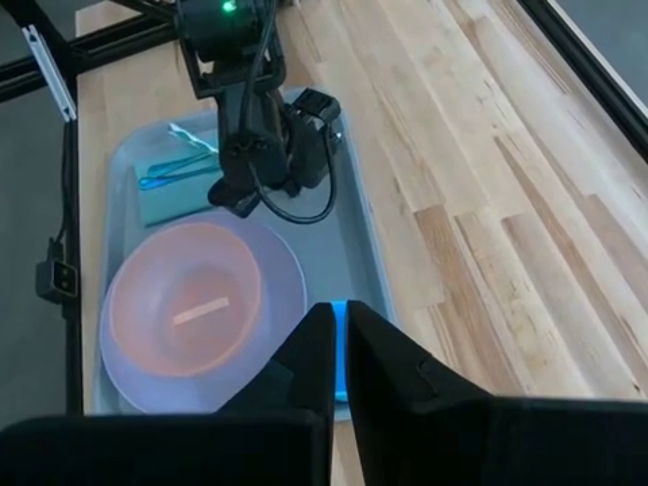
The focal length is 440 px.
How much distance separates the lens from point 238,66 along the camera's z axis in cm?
36.5

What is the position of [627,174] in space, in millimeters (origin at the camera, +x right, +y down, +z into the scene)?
(354, -80, 529)

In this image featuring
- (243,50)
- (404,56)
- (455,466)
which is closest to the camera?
(455,466)

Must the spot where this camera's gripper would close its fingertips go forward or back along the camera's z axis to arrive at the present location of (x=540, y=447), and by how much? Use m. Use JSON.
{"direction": "back", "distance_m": 0.075}

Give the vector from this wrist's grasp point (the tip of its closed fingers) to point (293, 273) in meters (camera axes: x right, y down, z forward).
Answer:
(-0.040, 0.016, 0.397)

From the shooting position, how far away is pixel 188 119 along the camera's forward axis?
0.644m

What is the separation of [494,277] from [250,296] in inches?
10.94

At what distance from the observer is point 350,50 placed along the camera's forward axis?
690mm

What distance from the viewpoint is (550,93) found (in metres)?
0.596

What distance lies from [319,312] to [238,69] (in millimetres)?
322

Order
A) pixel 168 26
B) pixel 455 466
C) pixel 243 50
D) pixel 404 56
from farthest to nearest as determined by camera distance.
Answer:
pixel 168 26 → pixel 404 56 → pixel 243 50 → pixel 455 466

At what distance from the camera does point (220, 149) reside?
373 millimetres

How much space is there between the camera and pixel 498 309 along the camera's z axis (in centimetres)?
48.1

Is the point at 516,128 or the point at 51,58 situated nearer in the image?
the point at 516,128

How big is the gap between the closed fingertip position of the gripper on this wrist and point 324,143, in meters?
0.374

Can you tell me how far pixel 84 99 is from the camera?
0.739 meters

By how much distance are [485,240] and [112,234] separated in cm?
48.3

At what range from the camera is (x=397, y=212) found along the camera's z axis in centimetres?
55.2

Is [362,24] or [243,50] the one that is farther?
[362,24]

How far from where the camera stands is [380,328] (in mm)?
86

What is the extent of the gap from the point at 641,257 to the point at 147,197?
61.0 cm

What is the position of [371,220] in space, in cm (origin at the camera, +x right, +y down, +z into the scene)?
(5.7, -2.7, 53.4)

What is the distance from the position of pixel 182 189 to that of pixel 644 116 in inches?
23.39

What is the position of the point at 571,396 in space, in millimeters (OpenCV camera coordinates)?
(240, 149, 434)

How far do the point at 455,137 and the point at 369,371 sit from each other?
1.854ft

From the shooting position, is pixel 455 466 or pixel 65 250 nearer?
pixel 455 466

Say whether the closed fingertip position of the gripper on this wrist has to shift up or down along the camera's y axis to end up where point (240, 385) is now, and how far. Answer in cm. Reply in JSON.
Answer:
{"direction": "down", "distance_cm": 13.4}
